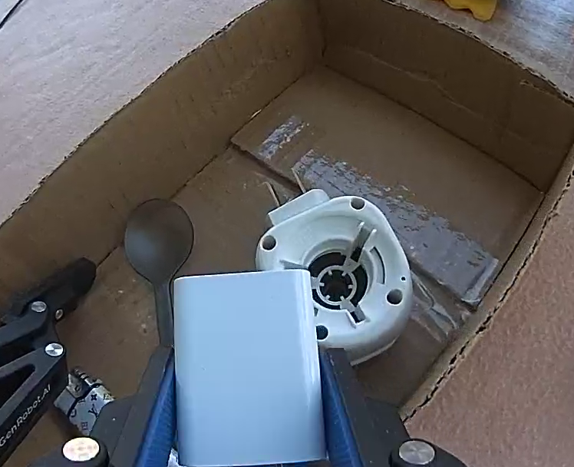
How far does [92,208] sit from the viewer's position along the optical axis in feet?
0.699

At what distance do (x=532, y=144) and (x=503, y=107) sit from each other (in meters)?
0.023

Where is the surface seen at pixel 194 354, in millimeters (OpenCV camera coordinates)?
(-22, 29, 108)

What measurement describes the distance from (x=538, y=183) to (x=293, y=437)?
0.607ft

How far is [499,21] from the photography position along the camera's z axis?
0.964 feet

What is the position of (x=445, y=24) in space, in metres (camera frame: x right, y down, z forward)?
(0.076, -0.097, 0.198)

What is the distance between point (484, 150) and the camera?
23.1 cm

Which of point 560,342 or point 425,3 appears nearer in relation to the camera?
point 560,342

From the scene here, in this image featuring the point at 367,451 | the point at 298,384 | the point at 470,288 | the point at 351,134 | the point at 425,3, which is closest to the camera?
the point at 367,451

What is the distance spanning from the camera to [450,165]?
0.764ft

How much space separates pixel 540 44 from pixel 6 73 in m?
0.425

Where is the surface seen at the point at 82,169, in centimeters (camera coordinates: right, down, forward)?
(-9.2, -2.9, 19.9)

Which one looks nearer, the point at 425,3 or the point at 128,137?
the point at 128,137

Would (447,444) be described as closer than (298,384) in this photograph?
No

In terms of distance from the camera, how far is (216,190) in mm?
245

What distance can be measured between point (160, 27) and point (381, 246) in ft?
0.874

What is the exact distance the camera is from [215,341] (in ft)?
0.358

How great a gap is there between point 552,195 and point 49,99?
12.91 inches

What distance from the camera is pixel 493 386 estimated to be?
0.601ft

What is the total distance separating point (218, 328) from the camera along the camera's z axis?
110mm

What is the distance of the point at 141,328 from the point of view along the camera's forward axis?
0.691 feet

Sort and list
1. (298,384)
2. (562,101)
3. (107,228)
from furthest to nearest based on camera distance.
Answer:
(107,228)
(562,101)
(298,384)

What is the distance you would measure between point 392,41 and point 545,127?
0.091 meters
